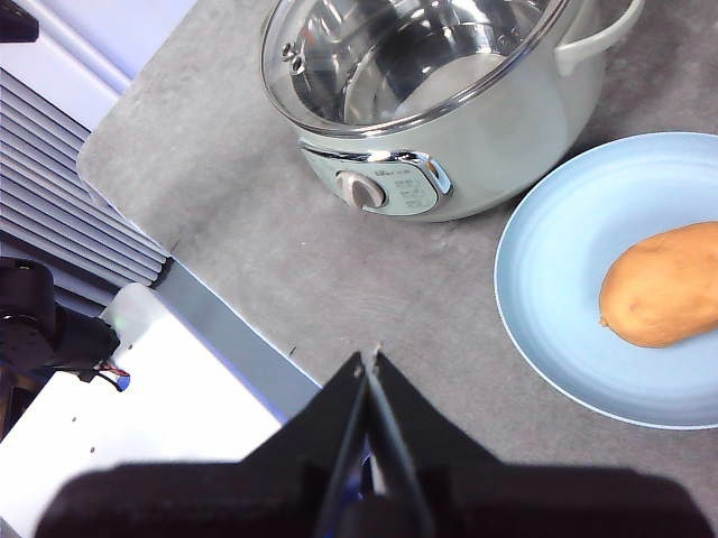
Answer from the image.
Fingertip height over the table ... 10 inches
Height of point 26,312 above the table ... 4 inches
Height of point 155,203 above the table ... 0 inches
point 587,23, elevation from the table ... 4 inches
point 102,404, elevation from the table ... 0 inches
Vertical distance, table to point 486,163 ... 3 inches
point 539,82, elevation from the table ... 4 inches
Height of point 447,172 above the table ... 3 inches
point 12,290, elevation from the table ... 5 inches
